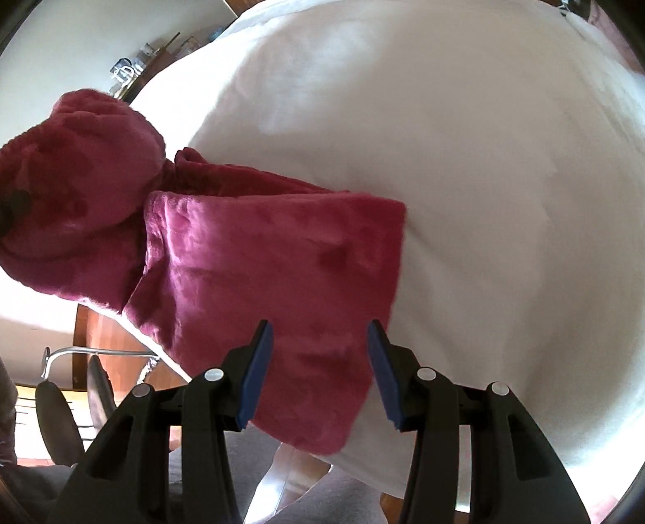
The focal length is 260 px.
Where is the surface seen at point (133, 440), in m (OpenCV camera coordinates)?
(-0.053, 0.050, 0.043)

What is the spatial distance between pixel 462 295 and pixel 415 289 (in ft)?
0.124

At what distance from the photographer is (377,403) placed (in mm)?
175

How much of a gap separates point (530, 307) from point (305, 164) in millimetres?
239

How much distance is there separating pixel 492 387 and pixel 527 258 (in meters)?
0.139

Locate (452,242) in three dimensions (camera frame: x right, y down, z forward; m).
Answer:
(0.101, -0.015, 0.182)

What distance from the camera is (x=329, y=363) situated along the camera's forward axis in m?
0.177

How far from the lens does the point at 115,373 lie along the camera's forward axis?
1232mm

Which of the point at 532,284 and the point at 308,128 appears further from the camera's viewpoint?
the point at 308,128

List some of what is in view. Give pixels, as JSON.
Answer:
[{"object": "pants", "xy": [271, 273]}]

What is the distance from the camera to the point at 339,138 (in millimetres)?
232

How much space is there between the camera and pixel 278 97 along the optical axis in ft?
0.915

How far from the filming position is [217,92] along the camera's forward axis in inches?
13.82

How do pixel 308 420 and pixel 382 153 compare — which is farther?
pixel 382 153

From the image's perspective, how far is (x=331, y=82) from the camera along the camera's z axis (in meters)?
0.251

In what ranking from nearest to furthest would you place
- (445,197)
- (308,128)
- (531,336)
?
1. (531,336)
2. (445,197)
3. (308,128)

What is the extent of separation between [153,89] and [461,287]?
969 millimetres

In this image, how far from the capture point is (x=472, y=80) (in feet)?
0.614
